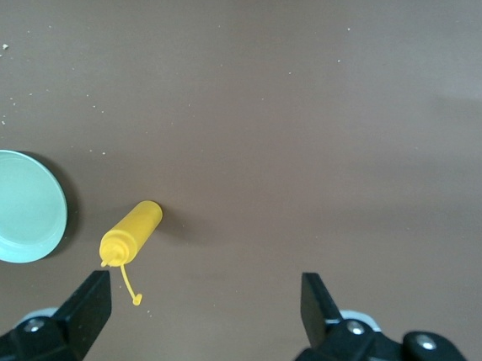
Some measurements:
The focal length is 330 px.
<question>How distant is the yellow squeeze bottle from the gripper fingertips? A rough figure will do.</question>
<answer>0.28 m</answer>
